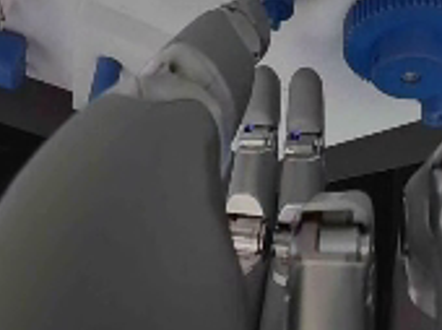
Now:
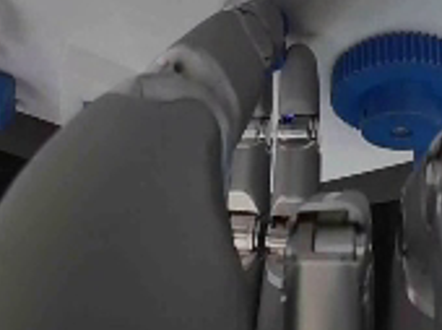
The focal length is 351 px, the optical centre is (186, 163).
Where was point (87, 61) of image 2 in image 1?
[103, 12]
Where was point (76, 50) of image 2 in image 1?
[93, 2]
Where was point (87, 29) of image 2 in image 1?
out of view
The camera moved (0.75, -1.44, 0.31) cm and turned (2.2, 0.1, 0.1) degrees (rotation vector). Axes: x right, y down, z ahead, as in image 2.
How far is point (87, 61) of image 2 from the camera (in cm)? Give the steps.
Match in image 1: (103, 12)
Lens distortion: too large to triangulate
Depth by eye ≈ 17.7 cm
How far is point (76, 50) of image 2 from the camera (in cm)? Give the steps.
Match in image 1: (93, 2)
Lens distortion: too large to triangulate
Depth by eye ≈ 17.5 cm
